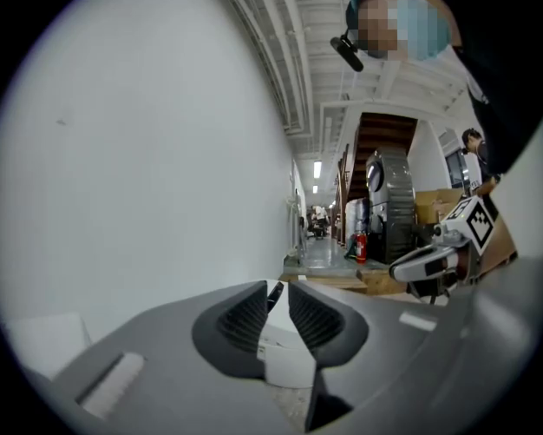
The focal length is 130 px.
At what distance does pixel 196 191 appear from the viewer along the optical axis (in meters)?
0.413

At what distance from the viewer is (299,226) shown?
1.771 metres

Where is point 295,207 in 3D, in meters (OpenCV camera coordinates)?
(0.340, -0.149, 1.845)

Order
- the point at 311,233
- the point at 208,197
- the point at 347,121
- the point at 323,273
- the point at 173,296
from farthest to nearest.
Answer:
the point at 311,233, the point at 347,121, the point at 323,273, the point at 208,197, the point at 173,296

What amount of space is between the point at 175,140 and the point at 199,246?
1.166ft

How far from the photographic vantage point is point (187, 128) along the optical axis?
34.5cm

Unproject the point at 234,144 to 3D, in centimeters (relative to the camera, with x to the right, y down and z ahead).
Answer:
(-19.5, -38.6, 62.9)

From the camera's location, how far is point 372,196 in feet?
5.763

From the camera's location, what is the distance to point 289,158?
2212mm

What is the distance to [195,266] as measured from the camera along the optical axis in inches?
15.78

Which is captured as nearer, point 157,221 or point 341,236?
point 157,221

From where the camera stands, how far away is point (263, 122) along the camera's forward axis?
102.5cm

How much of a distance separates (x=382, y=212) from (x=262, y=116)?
183.0 centimetres

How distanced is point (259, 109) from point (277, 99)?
0.900 meters

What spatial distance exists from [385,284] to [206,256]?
1790 millimetres

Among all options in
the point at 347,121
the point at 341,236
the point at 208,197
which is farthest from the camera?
the point at 341,236

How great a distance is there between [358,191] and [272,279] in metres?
2.834

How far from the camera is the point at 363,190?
2.679 m

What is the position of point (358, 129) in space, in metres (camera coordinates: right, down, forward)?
(1.486, -1.505, 1.750)

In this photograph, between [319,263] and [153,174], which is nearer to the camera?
[153,174]

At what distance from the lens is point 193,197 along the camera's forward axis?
0.402 metres

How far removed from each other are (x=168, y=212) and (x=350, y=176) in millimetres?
3105

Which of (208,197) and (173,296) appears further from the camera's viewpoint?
(208,197)
